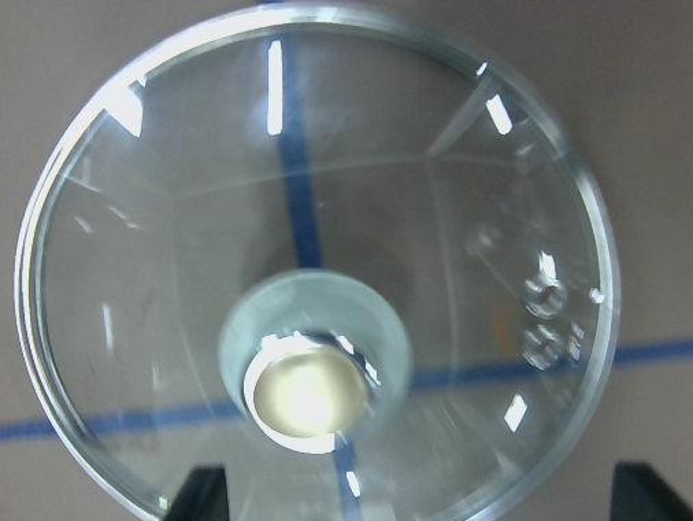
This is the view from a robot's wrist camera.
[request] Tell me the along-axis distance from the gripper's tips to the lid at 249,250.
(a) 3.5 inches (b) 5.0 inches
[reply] a
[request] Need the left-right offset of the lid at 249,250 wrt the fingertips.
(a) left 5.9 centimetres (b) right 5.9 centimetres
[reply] a
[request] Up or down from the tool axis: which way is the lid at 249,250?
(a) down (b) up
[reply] b
